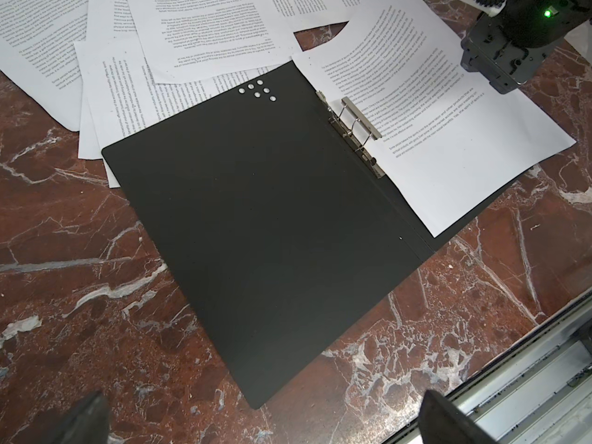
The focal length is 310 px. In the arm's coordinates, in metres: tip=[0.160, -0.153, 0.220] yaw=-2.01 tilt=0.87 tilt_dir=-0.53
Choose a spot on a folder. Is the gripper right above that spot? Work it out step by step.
Folder: pixel (284, 230)
Going straight down, the gripper lands at: (234, 386)
Offset right in the picture ≈ 0.051 m
Offset up in the picture ≈ 0.147 m
Picture right, in the arm's axes = (cos(yaw), sin(yaw)) = (cos(-2.01), sin(-2.01)) = (-0.425, -0.905)
Picture up, in the arm's axes = (-sin(yaw), cos(yaw)) = (0.905, -0.425)
Move = offset right × picture right + offset up × picture up = 0.051 × (-0.425, -0.905) + 0.147 × (0.905, -0.425) = (0.111, -0.109) m
Goal = tip + move = (0.160, -0.153) + (0.111, -0.109) = (0.271, -0.262) m
Distance to move = √(0.111² + (-0.109)²) = 0.156 m
Lined up (within 0.02 m)? 0.156 ≥ 0.02, so no
